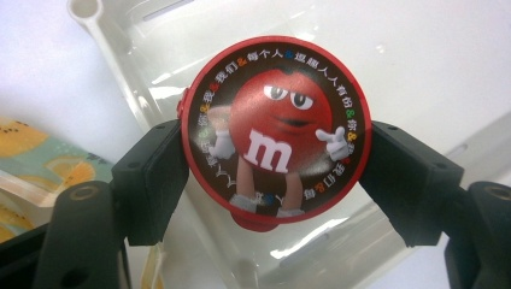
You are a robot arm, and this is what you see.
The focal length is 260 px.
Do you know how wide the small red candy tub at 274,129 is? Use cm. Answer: 7 cm.
